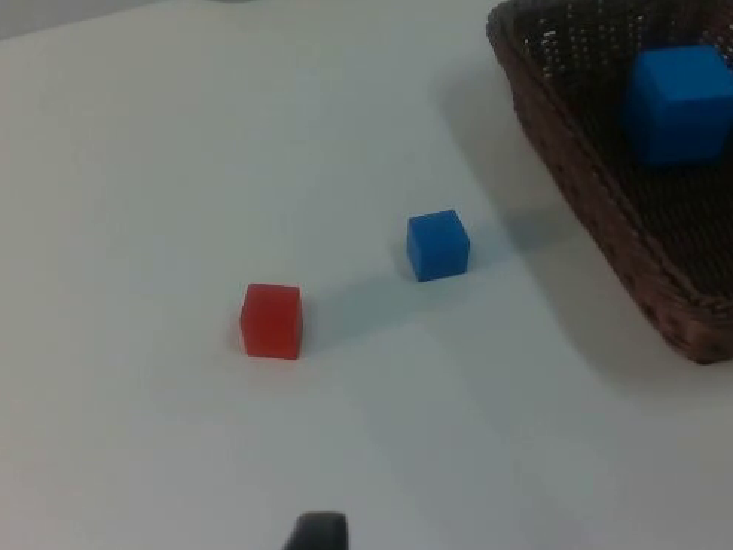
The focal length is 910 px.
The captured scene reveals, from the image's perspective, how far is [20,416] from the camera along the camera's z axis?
0.473 metres

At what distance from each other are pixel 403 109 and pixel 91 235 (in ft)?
0.758

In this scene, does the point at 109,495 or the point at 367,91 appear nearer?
the point at 109,495

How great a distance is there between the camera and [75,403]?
0.478m

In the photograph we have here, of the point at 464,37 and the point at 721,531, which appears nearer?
the point at 721,531

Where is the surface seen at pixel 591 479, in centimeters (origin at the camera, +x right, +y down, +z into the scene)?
(11.0, 10.0, 44.4)

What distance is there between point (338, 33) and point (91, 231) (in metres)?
0.261

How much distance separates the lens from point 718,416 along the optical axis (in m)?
0.467

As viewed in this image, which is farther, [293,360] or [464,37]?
[464,37]

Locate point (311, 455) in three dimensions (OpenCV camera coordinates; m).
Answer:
(-0.028, 0.091, 0.455)

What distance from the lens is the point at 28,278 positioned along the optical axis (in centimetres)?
54.0

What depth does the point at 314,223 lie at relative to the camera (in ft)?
1.870

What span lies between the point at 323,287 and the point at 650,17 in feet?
0.990

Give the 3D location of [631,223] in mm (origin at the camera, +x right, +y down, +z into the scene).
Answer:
(135, -26, 467)

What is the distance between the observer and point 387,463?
0.451 meters

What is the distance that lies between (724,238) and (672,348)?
8.7 centimetres

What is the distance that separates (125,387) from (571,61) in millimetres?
367

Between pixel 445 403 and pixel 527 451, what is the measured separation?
0.049m

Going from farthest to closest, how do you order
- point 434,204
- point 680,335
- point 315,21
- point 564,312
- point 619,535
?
1. point 315,21
2. point 434,204
3. point 564,312
4. point 680,335
5. point 619,535

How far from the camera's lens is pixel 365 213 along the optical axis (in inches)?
22.67

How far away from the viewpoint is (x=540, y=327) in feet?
1.676

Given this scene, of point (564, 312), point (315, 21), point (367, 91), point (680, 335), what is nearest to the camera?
point (680, 335)

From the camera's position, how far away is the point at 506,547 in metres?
0.419
